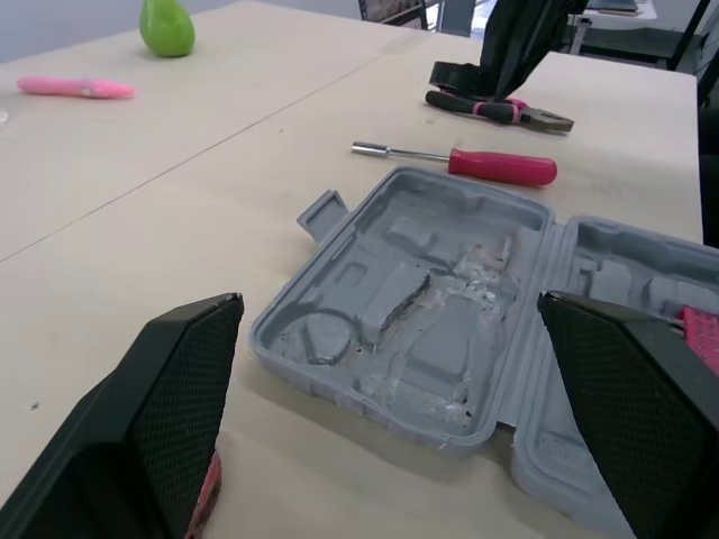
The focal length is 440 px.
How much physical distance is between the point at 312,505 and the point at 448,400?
0.07 meters

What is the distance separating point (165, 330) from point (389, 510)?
0.13 m

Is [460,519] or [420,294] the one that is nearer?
[460,519]

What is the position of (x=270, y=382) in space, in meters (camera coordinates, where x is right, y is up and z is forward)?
(-0.042, -0.053, 0.211)

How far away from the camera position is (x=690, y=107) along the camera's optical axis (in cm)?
51.2

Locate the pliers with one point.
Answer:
(500, 108)

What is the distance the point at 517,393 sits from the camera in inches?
7.61

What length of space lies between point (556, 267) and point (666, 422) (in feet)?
0.69

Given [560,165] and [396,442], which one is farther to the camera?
[560,165]

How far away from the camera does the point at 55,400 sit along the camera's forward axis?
203 millimetres

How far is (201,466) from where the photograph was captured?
7.9 cm

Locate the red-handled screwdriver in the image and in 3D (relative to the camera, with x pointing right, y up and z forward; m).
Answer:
(484, 164), at (0.105, 0.087, 0.362)

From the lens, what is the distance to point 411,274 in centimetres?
25.3

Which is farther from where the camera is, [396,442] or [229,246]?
[229,246]

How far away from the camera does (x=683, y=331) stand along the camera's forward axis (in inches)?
8.90

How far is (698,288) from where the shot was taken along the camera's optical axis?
0.800ft

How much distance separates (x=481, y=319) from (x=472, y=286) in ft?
0.08

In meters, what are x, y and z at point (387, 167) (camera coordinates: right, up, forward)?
(0.025, 0.088, 0.377)

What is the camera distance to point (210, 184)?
1.145 feet
